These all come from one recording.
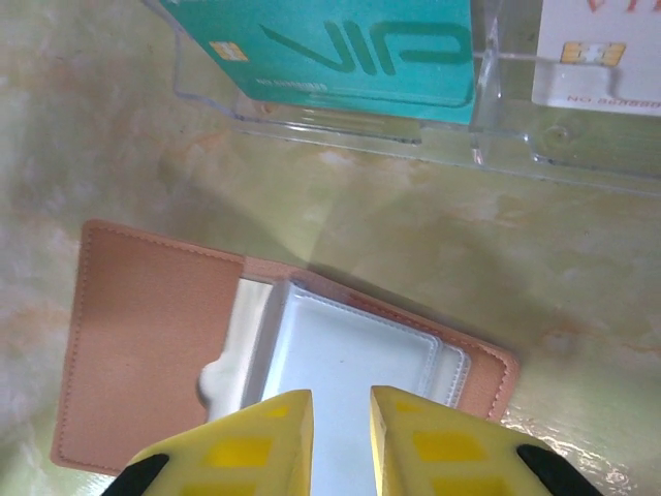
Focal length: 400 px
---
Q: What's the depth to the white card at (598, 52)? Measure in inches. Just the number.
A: 3.3
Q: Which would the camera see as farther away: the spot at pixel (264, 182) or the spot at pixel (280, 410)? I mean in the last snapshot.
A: spot at pixel (264, 182)
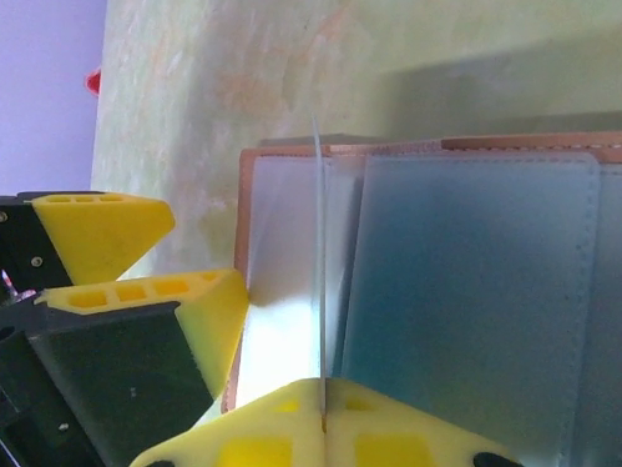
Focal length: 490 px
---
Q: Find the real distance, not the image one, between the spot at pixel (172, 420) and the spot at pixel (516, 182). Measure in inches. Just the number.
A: 4.5
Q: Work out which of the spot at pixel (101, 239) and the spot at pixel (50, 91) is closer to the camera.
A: spot at pixel (101, 239)
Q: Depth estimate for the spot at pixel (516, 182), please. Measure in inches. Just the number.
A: 3.5
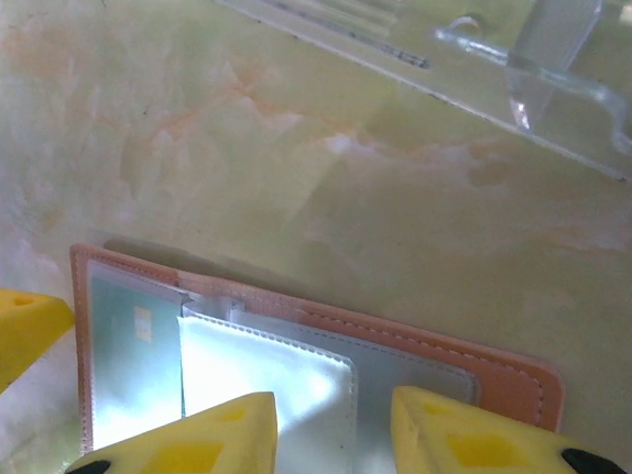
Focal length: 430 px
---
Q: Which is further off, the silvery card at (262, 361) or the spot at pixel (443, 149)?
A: silvery card at (262, 361)
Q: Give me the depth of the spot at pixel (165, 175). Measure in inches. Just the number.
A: 5.4
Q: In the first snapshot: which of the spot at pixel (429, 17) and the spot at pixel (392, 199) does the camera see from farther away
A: spot at pixel (392, 199)
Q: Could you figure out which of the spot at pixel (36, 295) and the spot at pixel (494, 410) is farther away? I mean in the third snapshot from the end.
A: spot at pixel (36, 295)
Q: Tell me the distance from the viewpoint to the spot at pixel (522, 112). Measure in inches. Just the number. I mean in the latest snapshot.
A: 3.1
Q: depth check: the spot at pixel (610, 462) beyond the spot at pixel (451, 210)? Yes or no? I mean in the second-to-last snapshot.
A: no
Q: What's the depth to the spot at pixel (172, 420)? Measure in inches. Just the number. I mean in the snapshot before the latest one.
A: 5.7
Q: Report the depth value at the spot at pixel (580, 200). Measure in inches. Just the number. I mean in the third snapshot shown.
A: 2.9
